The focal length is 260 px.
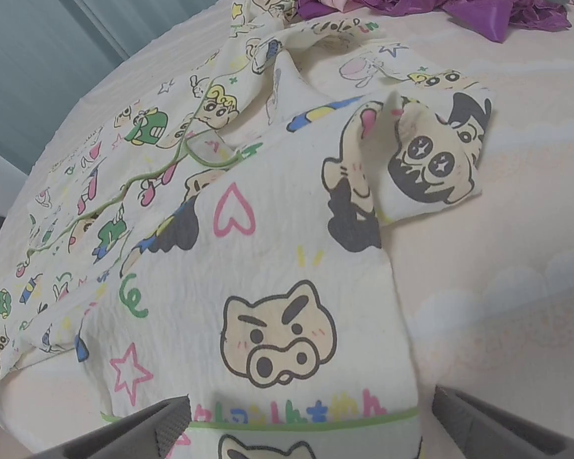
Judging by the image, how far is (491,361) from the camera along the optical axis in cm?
6.5

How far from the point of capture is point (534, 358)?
0.193ft

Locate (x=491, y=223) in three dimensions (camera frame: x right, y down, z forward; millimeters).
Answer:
(85, -5, 90)

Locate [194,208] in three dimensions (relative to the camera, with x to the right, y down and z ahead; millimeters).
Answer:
(-42, -10, 117)

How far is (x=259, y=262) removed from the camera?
106 mm

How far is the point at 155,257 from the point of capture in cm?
11.9

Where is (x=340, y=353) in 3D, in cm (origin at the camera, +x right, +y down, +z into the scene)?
(1.8, 4.2, 7.9)

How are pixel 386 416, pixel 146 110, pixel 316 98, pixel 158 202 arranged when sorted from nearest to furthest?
pixel 386 416 < pixel 316 98 < pixel 158 202 < pixel 146 110

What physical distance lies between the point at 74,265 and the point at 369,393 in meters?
0.26

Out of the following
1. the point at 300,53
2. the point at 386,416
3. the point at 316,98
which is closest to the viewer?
the point at 386,416

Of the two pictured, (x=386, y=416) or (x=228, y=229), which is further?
(x=228, y=229)

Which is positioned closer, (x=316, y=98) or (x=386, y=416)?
(x=386, y=416)

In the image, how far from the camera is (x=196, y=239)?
0.11m

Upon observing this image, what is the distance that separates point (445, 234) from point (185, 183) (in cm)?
16.1

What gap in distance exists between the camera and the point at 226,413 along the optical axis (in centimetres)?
8.1

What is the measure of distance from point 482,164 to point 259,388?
0.14m

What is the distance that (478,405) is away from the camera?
51 mm

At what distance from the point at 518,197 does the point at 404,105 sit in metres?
0.07

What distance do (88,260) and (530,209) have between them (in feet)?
0.98

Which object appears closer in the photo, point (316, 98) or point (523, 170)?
point (523, 170)

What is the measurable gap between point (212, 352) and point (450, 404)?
0.09 metres

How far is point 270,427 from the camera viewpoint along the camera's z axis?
2.90 inches

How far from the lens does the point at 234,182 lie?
4.52 inches
